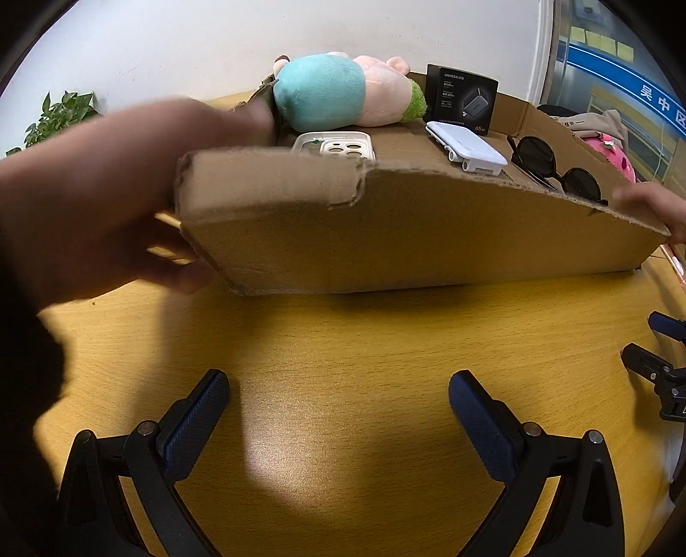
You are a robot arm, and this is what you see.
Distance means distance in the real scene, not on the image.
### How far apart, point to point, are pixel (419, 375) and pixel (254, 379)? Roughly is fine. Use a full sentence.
The direct distance between pixel (419, 375) and pixel (254, 379) works out to 8 cm.

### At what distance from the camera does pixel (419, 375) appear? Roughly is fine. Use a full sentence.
From the lens, pixel (419, 375) is about 11 cm away.

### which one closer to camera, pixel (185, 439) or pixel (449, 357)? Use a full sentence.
Looking at pixel (185, 439) and pixel (449, 357), the camera sits closer to pixel (185, 439).

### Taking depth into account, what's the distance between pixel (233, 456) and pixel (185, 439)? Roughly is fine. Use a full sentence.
The distance from pixel (233, 456) to pixel (185, 439) is 4 cm.

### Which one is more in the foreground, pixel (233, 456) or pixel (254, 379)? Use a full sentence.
Of pixel (233, 456) and pixel (254, 379), nearest the camera position is pixel (233, 456).

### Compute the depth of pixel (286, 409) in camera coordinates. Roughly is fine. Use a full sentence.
Pixel (286, 409) sits 11 cm from the camera.

